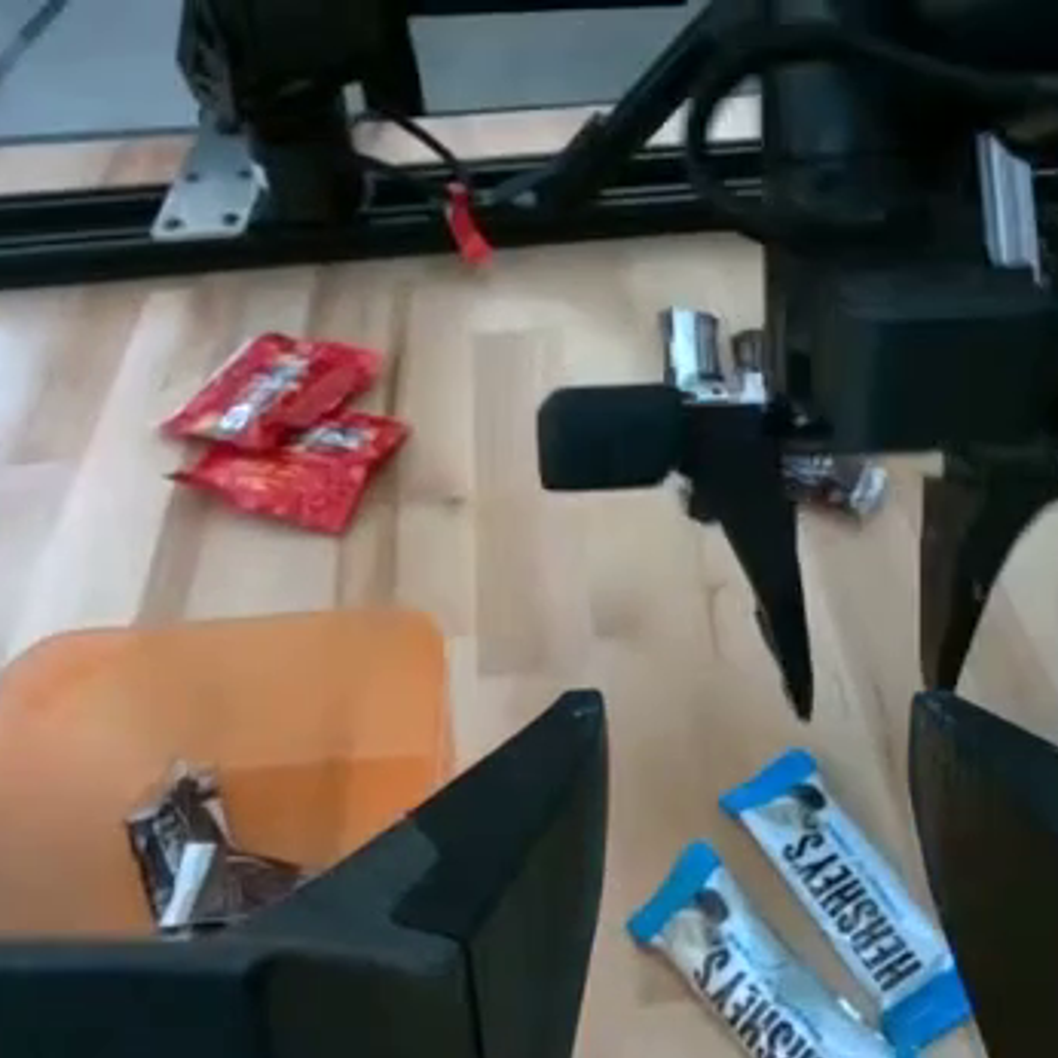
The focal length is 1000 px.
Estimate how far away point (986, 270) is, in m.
0.228
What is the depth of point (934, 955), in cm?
28.1
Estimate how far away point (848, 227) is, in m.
0.255
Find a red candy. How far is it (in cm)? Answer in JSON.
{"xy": [285, 380], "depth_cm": 46.2}
